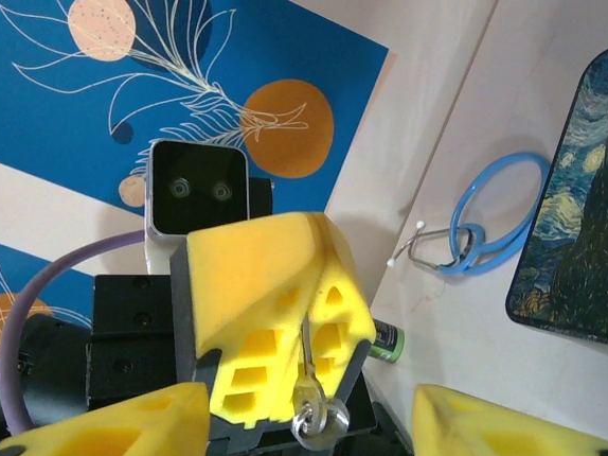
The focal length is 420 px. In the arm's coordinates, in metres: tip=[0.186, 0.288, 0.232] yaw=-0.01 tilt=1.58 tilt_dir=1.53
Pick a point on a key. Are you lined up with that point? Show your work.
Key: pixel (315, 401)
Going straight down, the gripper lands: right of the image
Gap right in the image ~ -0.010 m
Gap up in the image ~ 0.014 m
Image right, in the arm's axes = (cos(yaw), sin(yaw)) = (cos(-0.01), sin(-0.01)) = (1.000, -0.010)
Image up, in the arm's axes = (-sin(yaw), cos(yaw)) = (0.010, 1.000)
Move = gap right * image right + gap up * image up = -0.010 * (1.000, -0.010) + 0.014 * (0.010, 1.000) = (-0.010, 0.014) m
Goal = tip + move = (0.186, 0.288) + (-0.010, 0.014) = (0.176, 0.302) m
Distance to move = sqrt((-0.010)**2 + 0.014**2) = 0.017 m
Lined up (within 0.02 m)? 0.017 < 0.02, so yes
